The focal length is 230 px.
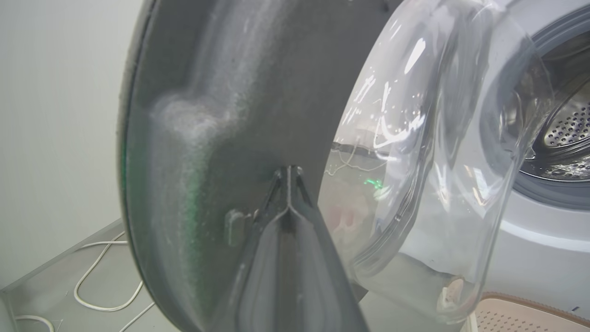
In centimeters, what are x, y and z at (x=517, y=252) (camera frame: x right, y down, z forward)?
(47.4, 19.8, 45.3)

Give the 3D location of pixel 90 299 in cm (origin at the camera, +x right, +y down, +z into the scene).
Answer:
(-56.7, 39.2, 59.7)

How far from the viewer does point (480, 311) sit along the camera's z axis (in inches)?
17.20

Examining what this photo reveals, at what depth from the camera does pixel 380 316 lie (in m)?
0.529

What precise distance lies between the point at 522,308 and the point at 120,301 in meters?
0.933

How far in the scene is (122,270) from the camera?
2.218 ft

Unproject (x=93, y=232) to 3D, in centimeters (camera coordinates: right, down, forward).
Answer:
(-71.5, 26.4, 78.1)

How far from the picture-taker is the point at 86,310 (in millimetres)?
569

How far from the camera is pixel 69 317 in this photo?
55.4 centimetres

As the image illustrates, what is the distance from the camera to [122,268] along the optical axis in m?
0.682

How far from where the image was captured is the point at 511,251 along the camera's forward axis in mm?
458

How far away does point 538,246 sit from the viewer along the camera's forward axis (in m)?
0.425

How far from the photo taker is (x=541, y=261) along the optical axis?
43.3 cm
